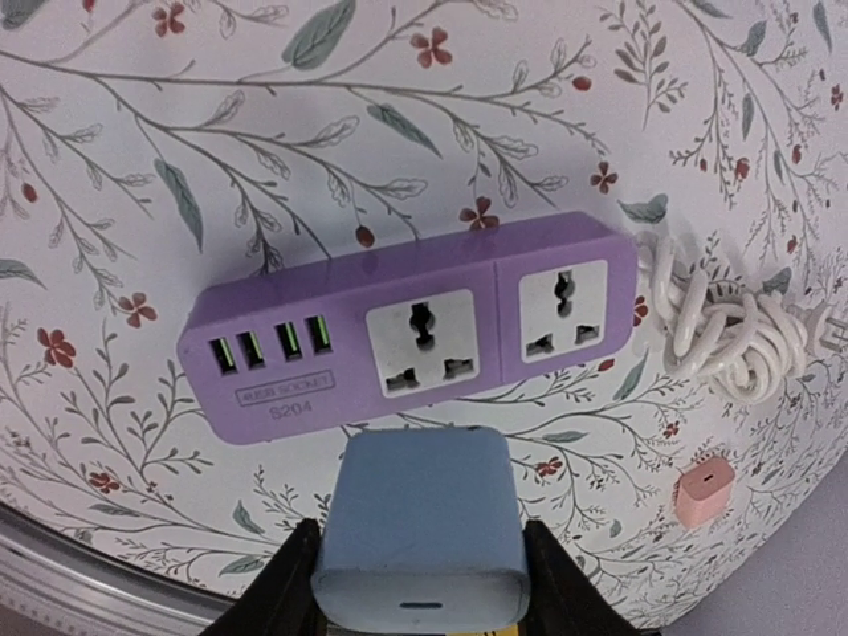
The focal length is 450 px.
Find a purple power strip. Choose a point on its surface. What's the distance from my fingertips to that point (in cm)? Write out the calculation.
Where the fingertips would meet: at (421, 544), depth ≈ 9.3 cm
Purple power strip: at (278, 391), depth ≈ 14.0 cm
Ahead = object depth − fingertip depth = 14.0 − 9.3 = 4.7 cm
Right of the fingertips ≈ -4.6 cm
Down from the fingertips ≈ -2.7 cm
Distance = √(ahead² + right² + down²) = √(4.7² + (-4.6)² + (-2.7)²) = 7.1 cm
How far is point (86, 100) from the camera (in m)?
0.11
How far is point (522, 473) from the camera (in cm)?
22.8
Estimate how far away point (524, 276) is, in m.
0.14
